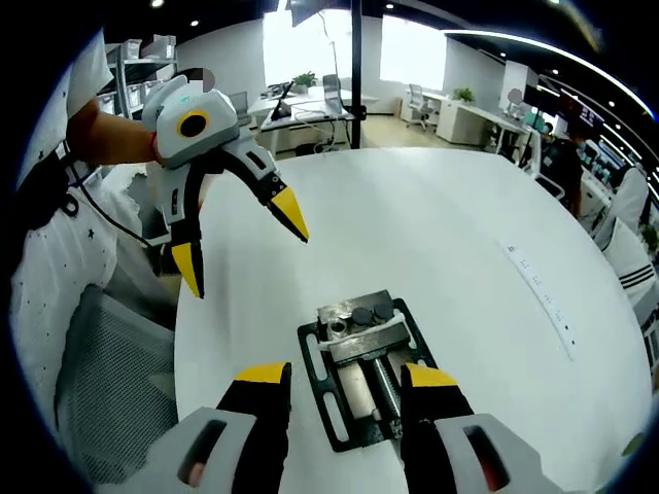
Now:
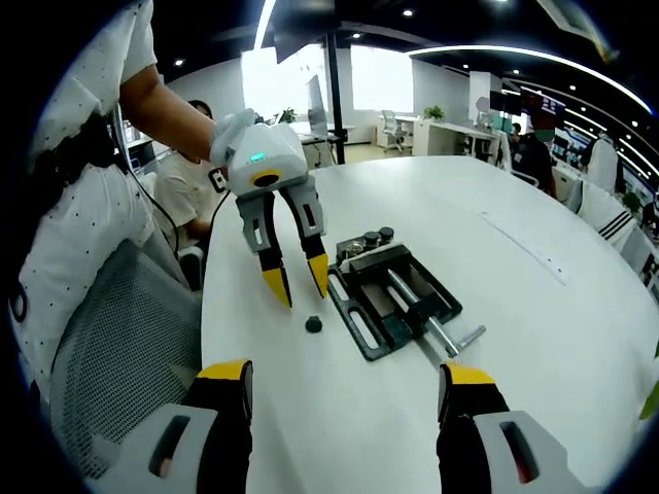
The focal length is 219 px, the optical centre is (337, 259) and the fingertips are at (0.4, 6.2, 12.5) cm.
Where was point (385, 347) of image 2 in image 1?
[355, 443]
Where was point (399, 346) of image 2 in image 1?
[371, 443]
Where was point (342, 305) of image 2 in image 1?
[316, 380]
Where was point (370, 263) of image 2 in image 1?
[353, 354]
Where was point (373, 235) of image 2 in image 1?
[364, 316]
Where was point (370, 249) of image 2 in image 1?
[357, 331]
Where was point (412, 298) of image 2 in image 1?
[393, 404]
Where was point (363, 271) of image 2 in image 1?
[344, 362]
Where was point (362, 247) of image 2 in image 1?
[347, 326]
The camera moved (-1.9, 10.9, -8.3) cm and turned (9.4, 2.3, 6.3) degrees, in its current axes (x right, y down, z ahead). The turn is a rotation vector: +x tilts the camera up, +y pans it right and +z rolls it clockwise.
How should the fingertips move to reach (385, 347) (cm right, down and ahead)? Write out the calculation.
Same point in image 1: (355, 443)
Lens distortion: too large to triangulate
Estimated depth: about 21.0 cm
Right of the camera: about 5.0 cm
Down from the camera: about 9.1 cm
From the fingertips = (right, down, depth) - fingertips = (5.0, 9.1, 21.0) - (0.4, 6.2, 12.5) = (4.6, 2.9, 8.5) cm
Between the fingers? no
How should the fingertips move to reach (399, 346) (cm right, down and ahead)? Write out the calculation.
Same point in image 1: (371, 443)
Lens distortion: too large to triangulate
Estimated depth: about 20.8 cm
Right of the camera: about 6.3 cm
Down from the camera: about 9.0 cm
From the fingertips = (right, down, depth) - fingertips = (6.3, 9.0, 20.8) - (0.4, 6.2, 12.5) = (5.9, 2.8, 8.3) cm
Between the fingers? no
